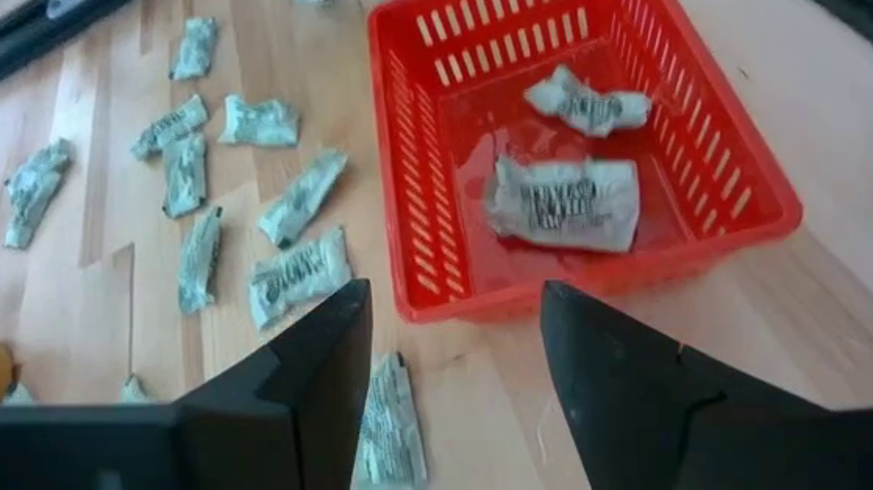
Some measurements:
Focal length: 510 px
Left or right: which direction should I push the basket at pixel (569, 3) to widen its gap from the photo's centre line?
Right
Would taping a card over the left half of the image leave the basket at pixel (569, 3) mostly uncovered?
Yes
